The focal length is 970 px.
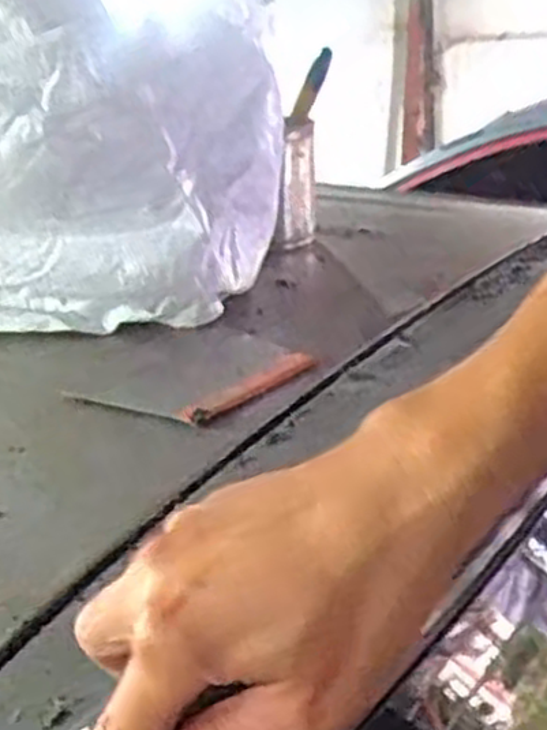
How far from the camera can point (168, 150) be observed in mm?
672

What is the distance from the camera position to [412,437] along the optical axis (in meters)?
0.285

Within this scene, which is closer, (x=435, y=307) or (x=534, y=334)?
(x=534, y=334)

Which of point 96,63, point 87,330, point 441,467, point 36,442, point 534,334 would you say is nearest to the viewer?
point 441,467

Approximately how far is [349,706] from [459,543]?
0.056m

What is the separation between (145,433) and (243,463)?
0.219 ft

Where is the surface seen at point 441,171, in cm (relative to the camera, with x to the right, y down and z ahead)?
(44.0, -50.9, 258.5)

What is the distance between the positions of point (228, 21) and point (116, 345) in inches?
9.60

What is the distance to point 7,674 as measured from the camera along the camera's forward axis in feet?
1.264

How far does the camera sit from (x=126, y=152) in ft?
2.130

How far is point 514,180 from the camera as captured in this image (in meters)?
2.423

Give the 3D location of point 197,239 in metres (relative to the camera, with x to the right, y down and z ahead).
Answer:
(-0.053, -0.087, 0.677)

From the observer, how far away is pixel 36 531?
47.7cm

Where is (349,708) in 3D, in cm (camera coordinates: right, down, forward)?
(2.2, 9.9, 27.9)

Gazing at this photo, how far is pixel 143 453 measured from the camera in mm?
538

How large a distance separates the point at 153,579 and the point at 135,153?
43.0 cm

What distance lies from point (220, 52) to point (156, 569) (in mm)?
503

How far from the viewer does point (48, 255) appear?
2.232ft

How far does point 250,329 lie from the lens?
2.309 ft

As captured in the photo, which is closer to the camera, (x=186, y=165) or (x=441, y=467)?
(x=441, y=467)

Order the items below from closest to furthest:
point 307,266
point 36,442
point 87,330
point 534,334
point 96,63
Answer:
point 534,334 → point 36,442 → point 96,63 → point 87,330 → point 307,266

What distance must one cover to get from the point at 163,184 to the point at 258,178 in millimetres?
92

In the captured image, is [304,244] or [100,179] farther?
[304,244]
